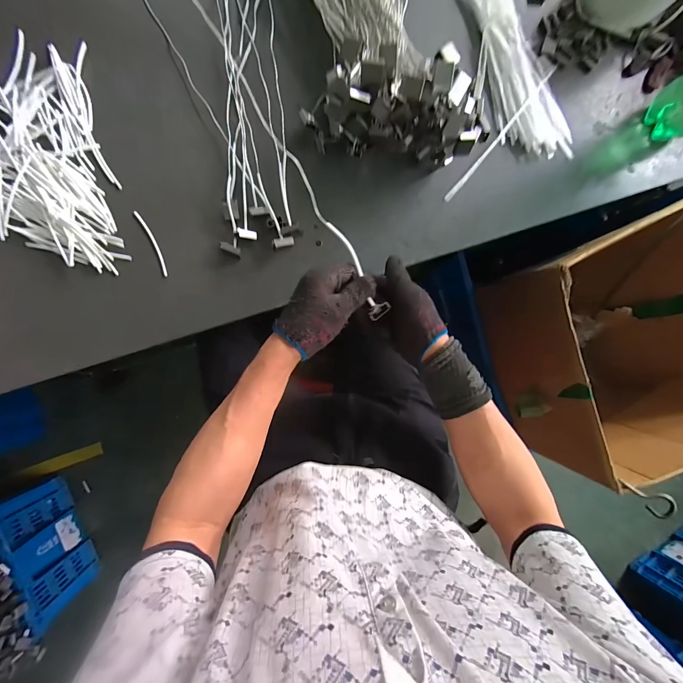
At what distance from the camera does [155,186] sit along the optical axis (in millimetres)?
568

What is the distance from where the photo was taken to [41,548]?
1.076m

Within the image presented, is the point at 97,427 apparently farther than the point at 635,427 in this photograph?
Yes

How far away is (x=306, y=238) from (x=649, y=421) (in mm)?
1019

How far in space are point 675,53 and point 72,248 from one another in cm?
126.7

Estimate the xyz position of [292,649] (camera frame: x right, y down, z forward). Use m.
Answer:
(-0.031, 0.193, 0.205)

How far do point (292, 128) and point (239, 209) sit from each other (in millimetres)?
178

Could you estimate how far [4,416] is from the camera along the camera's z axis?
101.7cm

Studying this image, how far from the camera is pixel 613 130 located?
0.701 m

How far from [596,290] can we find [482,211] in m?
0.616

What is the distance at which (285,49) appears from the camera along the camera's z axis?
603mm

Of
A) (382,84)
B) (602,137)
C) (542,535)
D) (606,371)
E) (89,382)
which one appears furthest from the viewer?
(89,382)

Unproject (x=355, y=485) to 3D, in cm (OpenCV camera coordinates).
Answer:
(1.7, 17.3, 39.3)

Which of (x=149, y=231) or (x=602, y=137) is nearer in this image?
(x=149, y=231)

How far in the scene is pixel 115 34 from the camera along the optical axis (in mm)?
578

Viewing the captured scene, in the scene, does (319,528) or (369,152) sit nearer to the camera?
(319,528)

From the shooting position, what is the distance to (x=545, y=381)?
740 millimetres

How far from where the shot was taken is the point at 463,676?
0.187 m

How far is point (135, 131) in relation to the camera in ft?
1.886

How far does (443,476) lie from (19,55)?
978 millimetres

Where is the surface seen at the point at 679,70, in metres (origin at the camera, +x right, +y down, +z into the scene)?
(0.746, -0.598, 0.720)

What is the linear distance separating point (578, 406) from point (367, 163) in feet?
2.079

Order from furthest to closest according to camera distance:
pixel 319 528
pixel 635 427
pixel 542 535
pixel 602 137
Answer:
pixel 635 427
pixel 602 137
pixel 542 535
pixel 319 528
